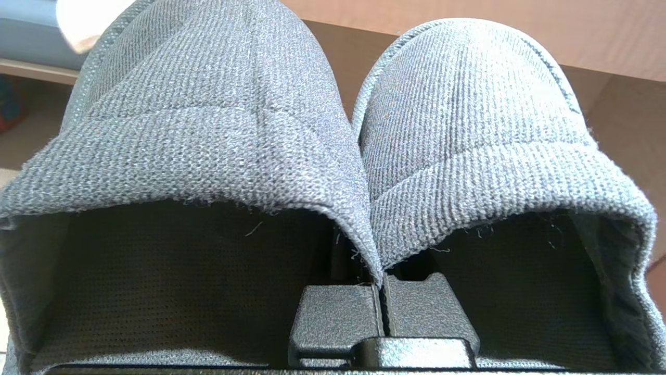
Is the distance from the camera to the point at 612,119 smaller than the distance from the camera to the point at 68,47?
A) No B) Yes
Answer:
A)
